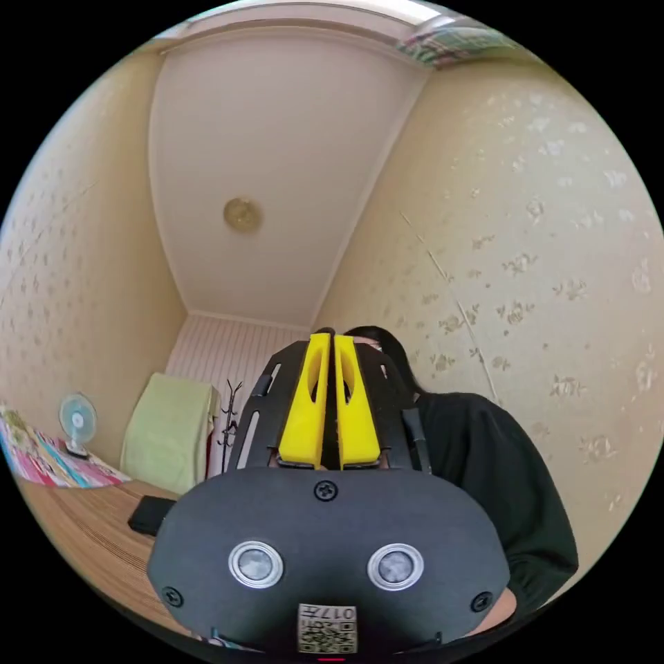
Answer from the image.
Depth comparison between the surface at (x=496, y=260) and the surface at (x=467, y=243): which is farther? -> surface at (x=467, y=243)
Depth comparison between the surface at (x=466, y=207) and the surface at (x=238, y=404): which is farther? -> surface at (x=238, y=404)
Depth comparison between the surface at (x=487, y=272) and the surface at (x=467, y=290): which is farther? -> surface at (x=467, y=290)
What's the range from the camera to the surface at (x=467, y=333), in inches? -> 20.1
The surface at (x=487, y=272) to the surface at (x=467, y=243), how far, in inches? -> 5.6
